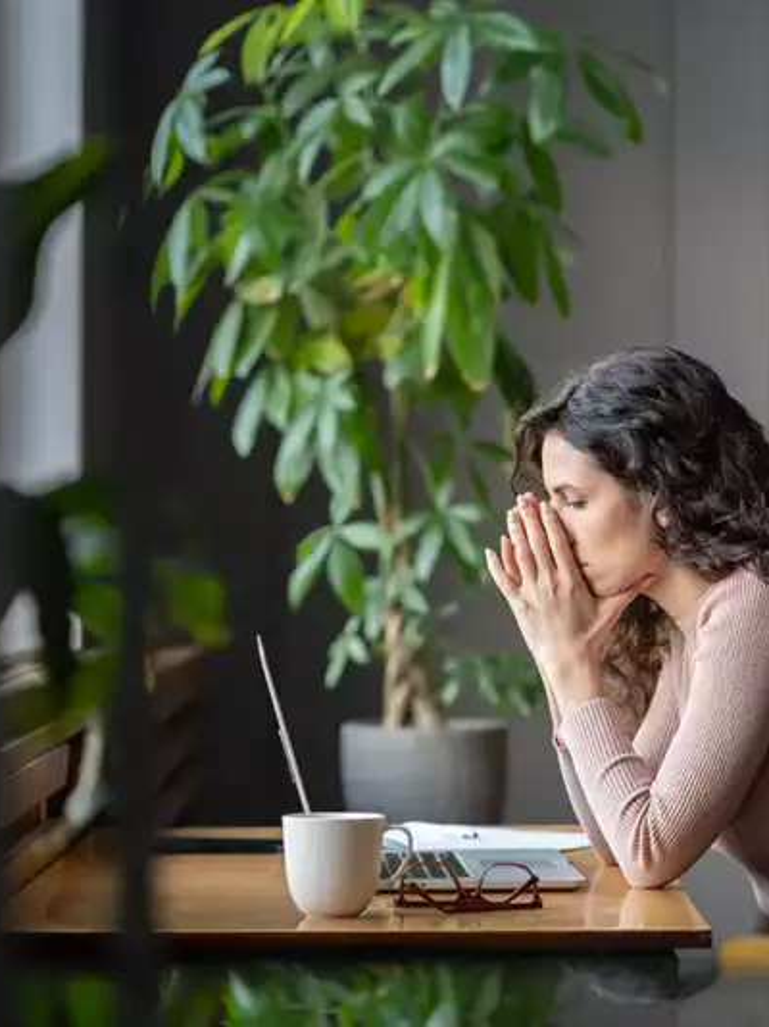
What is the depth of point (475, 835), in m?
4.23
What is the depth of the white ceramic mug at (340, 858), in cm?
367.8
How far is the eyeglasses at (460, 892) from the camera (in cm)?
377.0
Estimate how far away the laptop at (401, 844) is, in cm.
398.3
